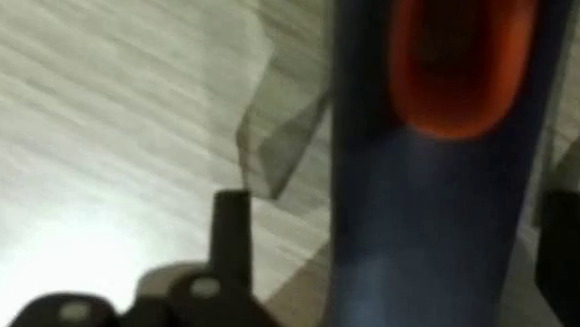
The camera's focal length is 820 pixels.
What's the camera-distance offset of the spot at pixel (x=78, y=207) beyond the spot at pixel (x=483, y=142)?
About 3.4 cm.
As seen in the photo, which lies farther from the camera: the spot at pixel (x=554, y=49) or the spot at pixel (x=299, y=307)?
The spot at pixel (x=299, y=307).
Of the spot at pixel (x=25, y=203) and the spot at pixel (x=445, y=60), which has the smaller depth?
The spot at pixel (x=445, y=60).
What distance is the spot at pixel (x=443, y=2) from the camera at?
About 13.4 cm.
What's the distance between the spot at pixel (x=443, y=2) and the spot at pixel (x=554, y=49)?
About 1.9 cm.
